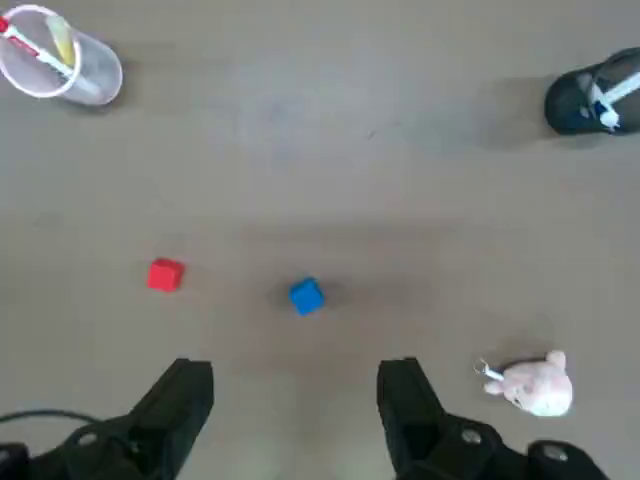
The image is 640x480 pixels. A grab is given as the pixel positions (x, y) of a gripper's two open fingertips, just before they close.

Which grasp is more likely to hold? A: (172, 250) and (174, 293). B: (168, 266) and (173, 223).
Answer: A

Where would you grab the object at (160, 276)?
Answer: [[166, 298], [170, 244]]

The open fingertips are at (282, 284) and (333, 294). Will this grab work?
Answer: Yes

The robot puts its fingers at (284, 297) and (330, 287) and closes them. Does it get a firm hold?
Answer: Yes

